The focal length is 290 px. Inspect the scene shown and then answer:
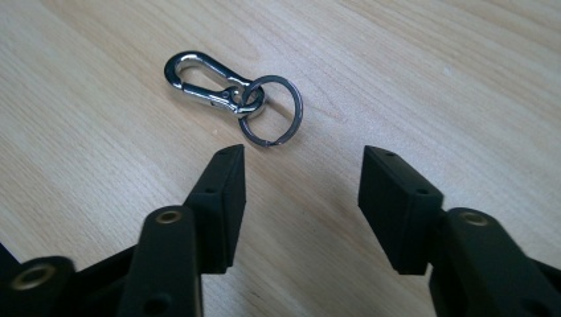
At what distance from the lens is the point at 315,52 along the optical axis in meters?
0.14

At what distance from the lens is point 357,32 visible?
13.6 centimetres

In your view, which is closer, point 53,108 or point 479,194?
point 479,194

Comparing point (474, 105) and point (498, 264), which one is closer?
point (498, 264)

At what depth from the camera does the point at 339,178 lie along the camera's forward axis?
0.395 feet

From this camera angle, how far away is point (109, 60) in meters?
0.14

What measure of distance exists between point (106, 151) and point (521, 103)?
184 mm

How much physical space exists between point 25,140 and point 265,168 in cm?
11.3

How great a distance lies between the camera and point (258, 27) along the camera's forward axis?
0.460ft

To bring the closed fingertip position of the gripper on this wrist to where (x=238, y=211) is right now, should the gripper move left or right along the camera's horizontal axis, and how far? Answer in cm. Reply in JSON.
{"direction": "left", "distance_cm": 2.1}

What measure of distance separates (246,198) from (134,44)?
97 mm

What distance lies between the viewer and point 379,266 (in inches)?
4.38

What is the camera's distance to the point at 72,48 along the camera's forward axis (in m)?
0.14

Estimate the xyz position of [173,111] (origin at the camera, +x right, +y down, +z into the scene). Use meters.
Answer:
(-0.049, -0.022, 0.132)

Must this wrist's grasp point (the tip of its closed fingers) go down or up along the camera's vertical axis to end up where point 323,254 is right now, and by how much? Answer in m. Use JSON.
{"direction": "down", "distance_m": 0.031}

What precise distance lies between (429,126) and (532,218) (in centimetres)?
5.3

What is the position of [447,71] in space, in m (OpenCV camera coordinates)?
(0.076, -0.039, 0.129)

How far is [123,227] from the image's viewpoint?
12.0cm

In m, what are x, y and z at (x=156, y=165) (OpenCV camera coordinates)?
(-0.054, 0.003, 0.126)

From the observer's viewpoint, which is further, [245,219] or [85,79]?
[85,79]

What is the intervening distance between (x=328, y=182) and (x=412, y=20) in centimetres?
8.9

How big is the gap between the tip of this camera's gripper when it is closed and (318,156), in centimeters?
1.5

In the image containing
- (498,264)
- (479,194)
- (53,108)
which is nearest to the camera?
(498,264)

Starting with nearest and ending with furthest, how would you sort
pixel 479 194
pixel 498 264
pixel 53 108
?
pixel 498 264 → pixel 479 194 → pixel 53 108

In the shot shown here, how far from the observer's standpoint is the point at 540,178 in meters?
0.12

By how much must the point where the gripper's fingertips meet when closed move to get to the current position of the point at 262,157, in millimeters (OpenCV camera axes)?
(-16, -7, 12)
